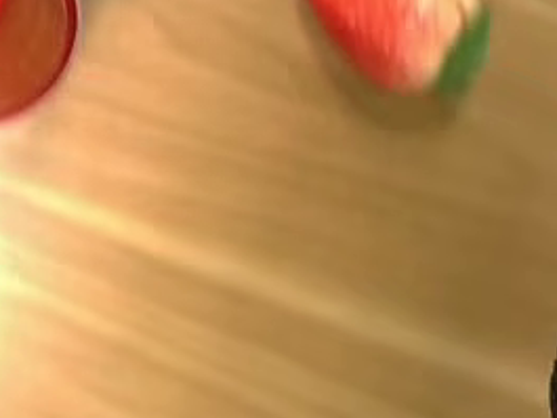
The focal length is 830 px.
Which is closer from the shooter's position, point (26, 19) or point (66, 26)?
point (26, 19)

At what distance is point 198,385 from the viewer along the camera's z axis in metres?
0.367

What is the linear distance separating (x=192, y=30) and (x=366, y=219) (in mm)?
114

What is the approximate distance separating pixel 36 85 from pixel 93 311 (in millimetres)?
101

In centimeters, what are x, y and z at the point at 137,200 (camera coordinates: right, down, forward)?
(-6.1, -0.4, 35.6)

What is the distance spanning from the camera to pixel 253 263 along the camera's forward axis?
1.209ft

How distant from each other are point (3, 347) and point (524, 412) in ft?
0.758

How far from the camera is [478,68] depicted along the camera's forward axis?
1.261 ft

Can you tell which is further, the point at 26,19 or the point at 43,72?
the point at 43,72

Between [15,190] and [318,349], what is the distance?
14.9 cm

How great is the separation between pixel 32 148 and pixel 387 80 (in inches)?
6.02

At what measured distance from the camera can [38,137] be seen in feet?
1.135

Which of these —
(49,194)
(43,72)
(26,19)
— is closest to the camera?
(26,19)

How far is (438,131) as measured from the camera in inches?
15.05

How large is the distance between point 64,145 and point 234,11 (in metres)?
0.096

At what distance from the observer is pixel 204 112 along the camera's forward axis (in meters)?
0.360

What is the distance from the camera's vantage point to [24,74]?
0.304 m

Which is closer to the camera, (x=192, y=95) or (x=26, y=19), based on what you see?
(x=26, y=19)

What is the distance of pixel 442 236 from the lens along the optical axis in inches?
15.18

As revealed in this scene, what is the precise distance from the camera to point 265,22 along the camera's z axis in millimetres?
363

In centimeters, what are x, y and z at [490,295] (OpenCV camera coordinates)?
(9.3, 3.7, 39.2)

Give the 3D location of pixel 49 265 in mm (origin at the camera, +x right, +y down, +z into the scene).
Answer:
(-98, 25, 350)

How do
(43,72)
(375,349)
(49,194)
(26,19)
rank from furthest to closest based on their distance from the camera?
(375,349) > (49,194) > (43,72) > (26,19)
